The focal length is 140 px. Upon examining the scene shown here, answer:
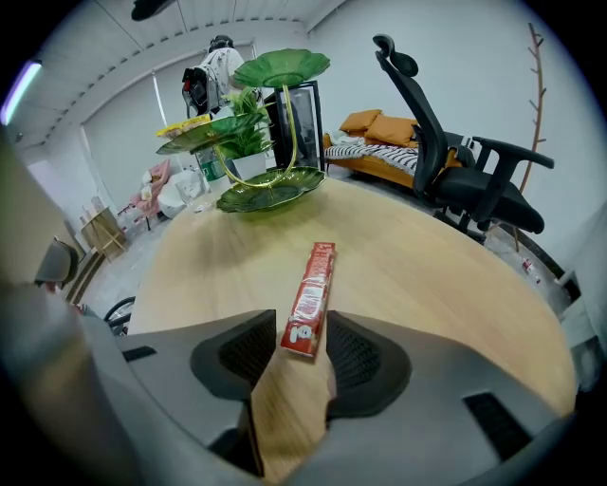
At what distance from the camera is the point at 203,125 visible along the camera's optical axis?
13.6 cm

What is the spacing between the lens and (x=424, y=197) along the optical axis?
524 mm

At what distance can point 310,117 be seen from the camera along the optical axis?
1.066m

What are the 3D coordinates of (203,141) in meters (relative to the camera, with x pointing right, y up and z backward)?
(-0.149, 0.149, -0.165)

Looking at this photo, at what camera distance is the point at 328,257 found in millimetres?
154

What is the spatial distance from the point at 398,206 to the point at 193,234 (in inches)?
16.49

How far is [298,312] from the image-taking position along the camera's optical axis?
113 millimetres

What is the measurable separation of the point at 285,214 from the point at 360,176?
1850 mm

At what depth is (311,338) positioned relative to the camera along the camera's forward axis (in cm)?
9.6

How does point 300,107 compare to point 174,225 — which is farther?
point 300,107

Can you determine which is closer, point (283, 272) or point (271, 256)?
point (283, 272)

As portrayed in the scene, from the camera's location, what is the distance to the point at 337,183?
1.146ft

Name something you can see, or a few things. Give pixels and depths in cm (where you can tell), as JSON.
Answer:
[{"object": "black office chair", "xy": [455, 172]}, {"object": "packet", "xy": [309, 297], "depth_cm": 12.2}, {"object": "dish", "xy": [269, 193], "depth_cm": 33.6}]

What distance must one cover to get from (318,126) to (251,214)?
130.6 cm

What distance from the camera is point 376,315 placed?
0.108 m

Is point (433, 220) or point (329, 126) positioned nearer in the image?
point (433, 220)

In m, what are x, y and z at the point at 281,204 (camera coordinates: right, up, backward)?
(-0.035, 0.061, -0.237)

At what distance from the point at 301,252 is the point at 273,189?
0.232 m
